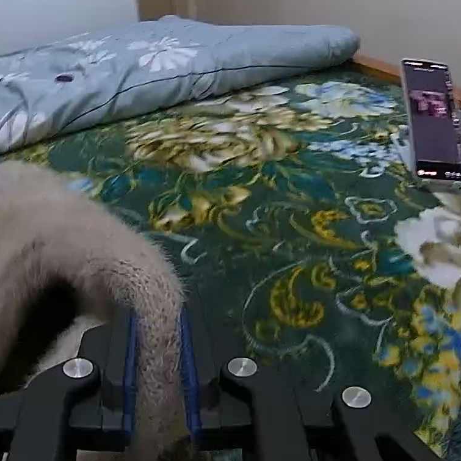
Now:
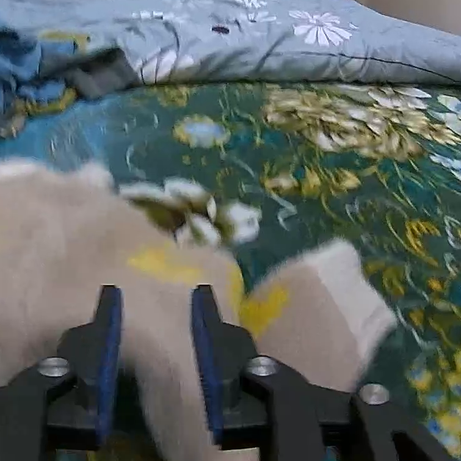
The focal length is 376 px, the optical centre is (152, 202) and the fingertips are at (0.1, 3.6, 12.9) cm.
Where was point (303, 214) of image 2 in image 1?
[207, 245]
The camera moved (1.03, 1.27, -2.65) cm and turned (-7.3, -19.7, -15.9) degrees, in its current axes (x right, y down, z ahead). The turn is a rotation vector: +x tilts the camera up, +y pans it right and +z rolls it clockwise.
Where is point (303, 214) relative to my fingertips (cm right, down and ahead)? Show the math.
Match in image 1: (207, 245)
Lens distortion: too large to triangulate
Estimated depth: about 32.4 cm
Right of the camera: about 13.7 cm
Down from the camera: about 1.1 cm
From the fingertips = (right, down, depth) - fingertips = (13.7, 1.1, 32.4) - (0.1, 3.6, 12.9) = (13.6, -2.5, 19.5) cm
Between the fingers? no
